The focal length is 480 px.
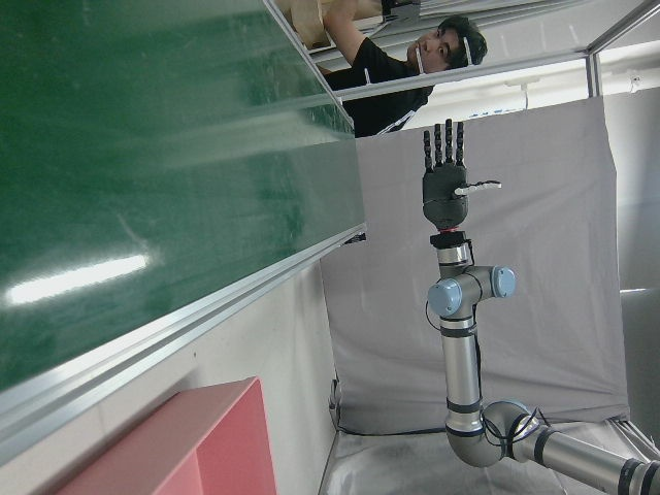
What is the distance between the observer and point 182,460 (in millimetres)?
419

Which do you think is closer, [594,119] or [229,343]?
[229,343]

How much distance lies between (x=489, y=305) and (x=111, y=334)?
148.0 cm

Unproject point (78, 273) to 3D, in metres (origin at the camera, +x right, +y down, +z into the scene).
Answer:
(-0.085, 0.009, 0.159)

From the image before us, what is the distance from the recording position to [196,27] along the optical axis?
28.7 centimetres

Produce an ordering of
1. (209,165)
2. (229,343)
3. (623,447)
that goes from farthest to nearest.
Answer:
(623,447)
(229,343)
(209,165)

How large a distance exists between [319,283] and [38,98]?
56.22 inches

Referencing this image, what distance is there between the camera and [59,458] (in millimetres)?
408

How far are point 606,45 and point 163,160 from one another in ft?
4.749

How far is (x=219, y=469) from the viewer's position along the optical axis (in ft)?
2.033

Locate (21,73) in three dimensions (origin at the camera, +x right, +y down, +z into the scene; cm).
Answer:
(-9.5, -5.3, 14.4)

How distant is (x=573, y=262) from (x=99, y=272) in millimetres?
1539

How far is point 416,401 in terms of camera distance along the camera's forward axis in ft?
5.201

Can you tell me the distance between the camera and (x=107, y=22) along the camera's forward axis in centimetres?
19.3

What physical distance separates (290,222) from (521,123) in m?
1.210

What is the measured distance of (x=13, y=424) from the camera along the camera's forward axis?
0.131 meters

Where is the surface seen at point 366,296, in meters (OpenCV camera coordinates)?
(0.118, 0.166, 1.598)

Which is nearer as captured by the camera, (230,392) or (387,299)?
(230,392)

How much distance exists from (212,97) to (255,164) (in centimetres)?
8.0

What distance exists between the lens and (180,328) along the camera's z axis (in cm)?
22.8

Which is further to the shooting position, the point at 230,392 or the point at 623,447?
the point at 623,447

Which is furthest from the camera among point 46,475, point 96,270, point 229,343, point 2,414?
point 229,343

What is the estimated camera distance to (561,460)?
1.017 m
